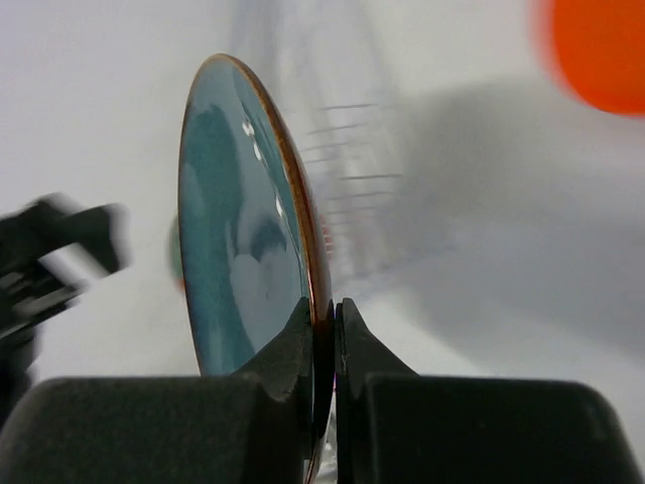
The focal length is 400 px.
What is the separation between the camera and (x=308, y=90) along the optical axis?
615 millimetres

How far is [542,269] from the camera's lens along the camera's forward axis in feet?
0.918

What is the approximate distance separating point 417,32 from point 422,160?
12.2 centimetres

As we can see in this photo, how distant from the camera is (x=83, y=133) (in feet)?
2.263

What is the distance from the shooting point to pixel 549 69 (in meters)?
0.263

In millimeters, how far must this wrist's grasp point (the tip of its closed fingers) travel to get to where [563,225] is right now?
200

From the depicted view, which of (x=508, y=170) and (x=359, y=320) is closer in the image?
(x=359, y=320)

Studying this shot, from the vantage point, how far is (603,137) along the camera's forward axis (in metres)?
0.236

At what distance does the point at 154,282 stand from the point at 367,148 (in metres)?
0.559

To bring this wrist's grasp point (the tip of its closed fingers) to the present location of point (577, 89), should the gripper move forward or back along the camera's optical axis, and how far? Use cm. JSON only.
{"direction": "forward", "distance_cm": 7.3}

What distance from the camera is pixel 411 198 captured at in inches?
15.93

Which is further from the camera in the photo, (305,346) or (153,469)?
(305,346)

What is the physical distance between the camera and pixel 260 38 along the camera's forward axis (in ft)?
2.345

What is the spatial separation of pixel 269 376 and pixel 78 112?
77.4cm

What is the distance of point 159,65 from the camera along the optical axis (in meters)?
0.707

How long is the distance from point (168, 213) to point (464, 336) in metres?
0.631

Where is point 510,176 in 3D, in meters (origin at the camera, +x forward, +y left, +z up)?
(0.298, -0.138, 0.051)

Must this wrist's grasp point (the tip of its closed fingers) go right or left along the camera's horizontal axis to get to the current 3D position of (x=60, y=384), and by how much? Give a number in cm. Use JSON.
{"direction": "left", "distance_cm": 2.1}

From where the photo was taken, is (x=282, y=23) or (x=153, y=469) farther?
(x=282, y=23)

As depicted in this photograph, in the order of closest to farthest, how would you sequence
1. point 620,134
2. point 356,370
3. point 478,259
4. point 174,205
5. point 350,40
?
1. point 356,370
2. point 620,134
3. point 478,259
4. point 350,40
5. point 174,205

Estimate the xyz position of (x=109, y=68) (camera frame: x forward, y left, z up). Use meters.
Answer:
(0.678, 0.377, 0.305)

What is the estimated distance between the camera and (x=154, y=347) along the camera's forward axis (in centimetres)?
84.8

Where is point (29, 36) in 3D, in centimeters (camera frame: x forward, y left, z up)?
(62.5, 47.4, 33.1)

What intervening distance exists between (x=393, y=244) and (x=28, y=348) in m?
0.371

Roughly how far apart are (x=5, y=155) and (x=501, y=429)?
0.846m

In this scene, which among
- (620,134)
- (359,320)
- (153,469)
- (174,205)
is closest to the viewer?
(153,469)

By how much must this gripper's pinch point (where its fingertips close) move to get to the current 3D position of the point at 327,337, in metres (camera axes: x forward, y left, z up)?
(-0.033, -0.002, -0.004)
